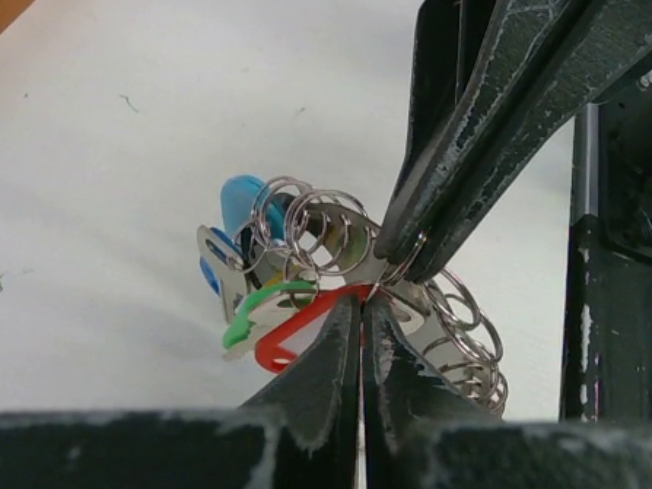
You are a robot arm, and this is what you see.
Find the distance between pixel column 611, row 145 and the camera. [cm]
42.9 centimetres.
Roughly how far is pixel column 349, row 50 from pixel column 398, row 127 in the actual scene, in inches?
3.2 inches.
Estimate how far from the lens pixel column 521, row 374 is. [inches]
12.9 inches.
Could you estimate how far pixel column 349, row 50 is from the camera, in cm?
43.7 centimetres.
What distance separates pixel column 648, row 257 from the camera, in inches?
15.0 inches.
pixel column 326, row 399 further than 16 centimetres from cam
No.
